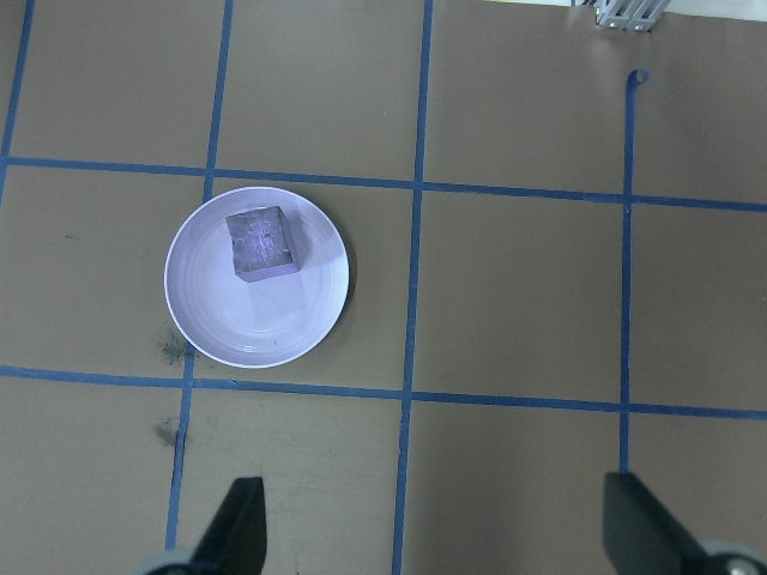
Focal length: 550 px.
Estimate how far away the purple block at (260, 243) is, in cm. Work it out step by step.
Actual size ≈ 7.3 cm
Opposite edges: (253, 209), (268, 277)
Apparent size = √((268 - 253)² + (277 - 209)²) = 70 px
Depth = focal length · actual size / apparent size = 550 · 7.3 / 70 = 57.4 cm
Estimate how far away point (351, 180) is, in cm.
64.4
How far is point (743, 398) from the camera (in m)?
0.615
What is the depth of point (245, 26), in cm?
66.7
